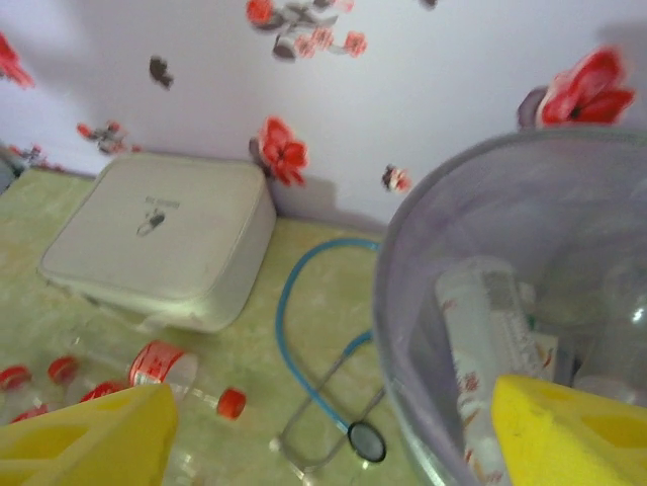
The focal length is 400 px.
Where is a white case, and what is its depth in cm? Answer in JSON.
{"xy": [165, 242], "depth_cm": 48.8}
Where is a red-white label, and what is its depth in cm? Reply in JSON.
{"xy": [154, 361], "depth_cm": 43.0}
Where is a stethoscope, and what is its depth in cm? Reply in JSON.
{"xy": [367, 442], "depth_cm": 40.1}
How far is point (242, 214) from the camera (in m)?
0.499
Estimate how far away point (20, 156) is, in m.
0.755
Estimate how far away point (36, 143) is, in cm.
69.6
